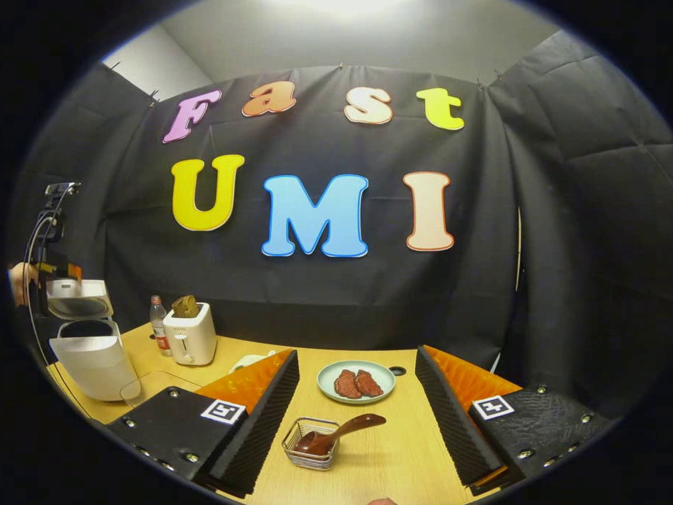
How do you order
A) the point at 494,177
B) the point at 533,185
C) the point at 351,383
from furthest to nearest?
the point at 494,177 → the point at 533,185 → the point at 351,383

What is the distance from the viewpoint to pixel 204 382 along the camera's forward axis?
467 millimetres

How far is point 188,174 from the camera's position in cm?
74.9

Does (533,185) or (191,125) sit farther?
(191,125)

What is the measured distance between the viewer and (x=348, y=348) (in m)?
0.73

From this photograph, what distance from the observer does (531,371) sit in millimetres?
445

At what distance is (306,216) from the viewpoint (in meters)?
0.74

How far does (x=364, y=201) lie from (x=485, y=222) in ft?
1.42

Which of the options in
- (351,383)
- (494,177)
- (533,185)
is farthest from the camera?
(494,177)

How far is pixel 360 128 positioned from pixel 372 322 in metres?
0.76

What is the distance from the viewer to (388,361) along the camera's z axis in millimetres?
624

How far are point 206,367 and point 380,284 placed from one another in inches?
24.78

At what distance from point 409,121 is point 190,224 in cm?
92.9

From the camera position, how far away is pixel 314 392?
18.97 inches

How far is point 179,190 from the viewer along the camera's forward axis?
75.0 cm

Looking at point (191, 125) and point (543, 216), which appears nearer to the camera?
point (543, 216)

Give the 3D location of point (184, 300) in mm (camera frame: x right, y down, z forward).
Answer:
(-464, 162, 591)

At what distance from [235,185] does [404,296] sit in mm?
719

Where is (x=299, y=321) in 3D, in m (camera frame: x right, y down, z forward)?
(-0.126, 0.258, 0.742)

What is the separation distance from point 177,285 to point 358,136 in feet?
3.05

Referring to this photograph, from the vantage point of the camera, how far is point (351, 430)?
0.21m

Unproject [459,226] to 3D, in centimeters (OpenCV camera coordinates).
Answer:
(41.0, -9.9, 70.5)

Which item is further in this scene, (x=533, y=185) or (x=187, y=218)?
(x=187, y=218)
